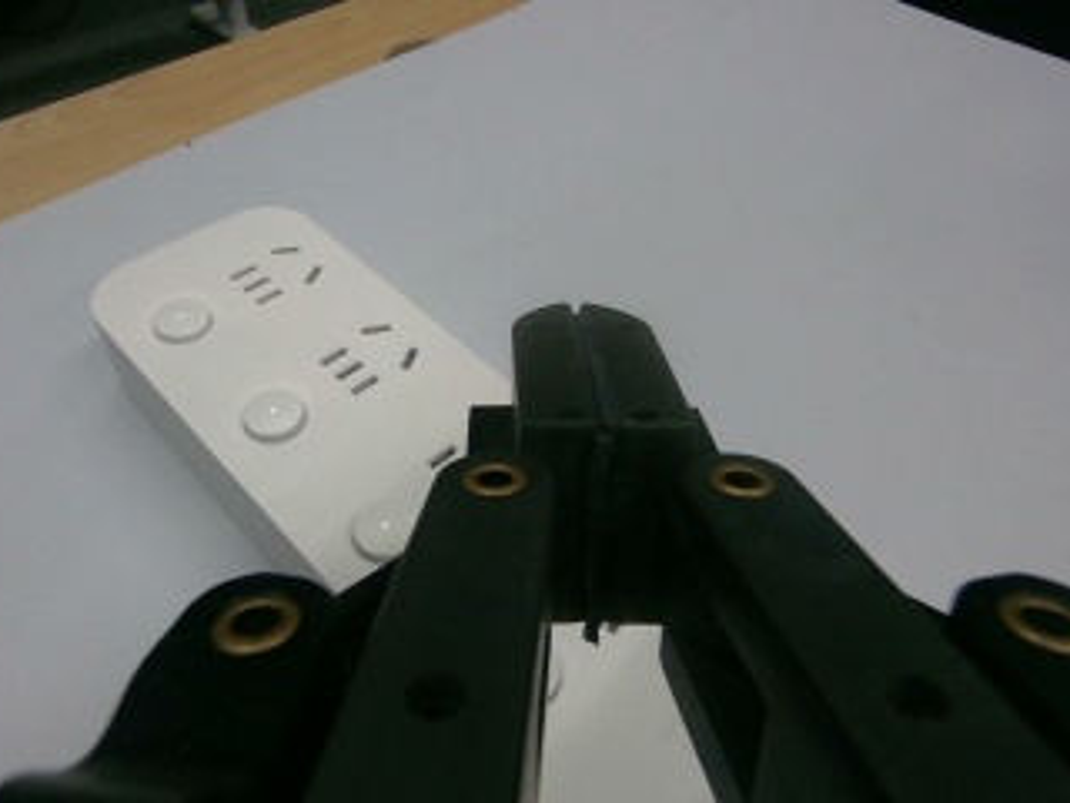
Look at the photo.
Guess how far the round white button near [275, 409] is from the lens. roughly 17.2 centimetres
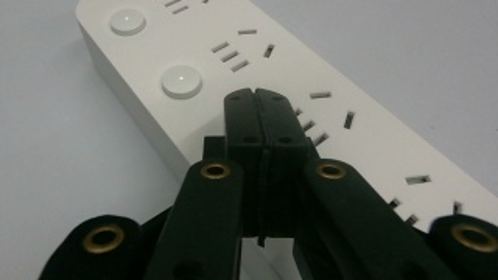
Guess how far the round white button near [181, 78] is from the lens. roughly 12.3 centimetres
